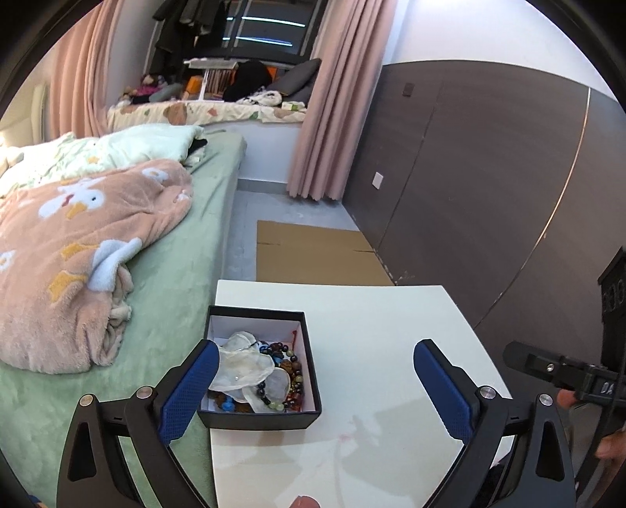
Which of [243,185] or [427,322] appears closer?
[427,322]

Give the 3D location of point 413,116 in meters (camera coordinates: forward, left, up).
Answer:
(0.984, -0.513, 0.809)

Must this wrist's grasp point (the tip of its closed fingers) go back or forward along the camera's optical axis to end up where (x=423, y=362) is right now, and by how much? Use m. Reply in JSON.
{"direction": "back", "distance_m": 0.036}

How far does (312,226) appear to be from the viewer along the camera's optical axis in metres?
1.449

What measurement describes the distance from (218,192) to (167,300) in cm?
40.7

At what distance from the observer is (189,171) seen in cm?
63.1

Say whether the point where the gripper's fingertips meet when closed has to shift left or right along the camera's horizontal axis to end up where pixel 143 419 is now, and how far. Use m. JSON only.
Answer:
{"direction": "left", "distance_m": 0.051}

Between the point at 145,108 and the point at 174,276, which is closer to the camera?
the point at 174,276

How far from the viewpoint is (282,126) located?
141.1 centimetres

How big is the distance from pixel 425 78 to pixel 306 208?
1.152 metres

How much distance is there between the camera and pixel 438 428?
0.736 feet

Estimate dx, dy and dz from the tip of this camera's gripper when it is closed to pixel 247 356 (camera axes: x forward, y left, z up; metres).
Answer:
(0.077, 0.062, -0.043)

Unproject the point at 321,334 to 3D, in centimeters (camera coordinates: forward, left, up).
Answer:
(31.2, -0.9, -8.3)

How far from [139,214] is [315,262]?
0.885m

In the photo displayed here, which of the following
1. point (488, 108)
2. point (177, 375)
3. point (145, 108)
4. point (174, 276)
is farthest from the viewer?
point (145, 108)

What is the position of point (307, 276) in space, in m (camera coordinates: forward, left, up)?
(1.082, 0.034, -0.022)

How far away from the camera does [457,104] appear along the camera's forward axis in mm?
703

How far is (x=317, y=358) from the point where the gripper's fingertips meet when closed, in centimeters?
16.7

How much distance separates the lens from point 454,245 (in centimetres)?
81.1

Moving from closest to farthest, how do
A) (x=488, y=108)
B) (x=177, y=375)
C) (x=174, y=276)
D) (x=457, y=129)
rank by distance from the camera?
1. (x=177, y=375)
2. (x=174, y=276)
3. (x=488, y=108)
4. (x=457, y=129)

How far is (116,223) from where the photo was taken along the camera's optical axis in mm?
292

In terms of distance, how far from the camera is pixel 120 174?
1.199 feet

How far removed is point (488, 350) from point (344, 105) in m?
1.503

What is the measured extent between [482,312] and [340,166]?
130.9 cm

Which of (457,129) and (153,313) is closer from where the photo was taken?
(153,313)

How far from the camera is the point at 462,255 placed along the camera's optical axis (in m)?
0.772

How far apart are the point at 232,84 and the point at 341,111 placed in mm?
849
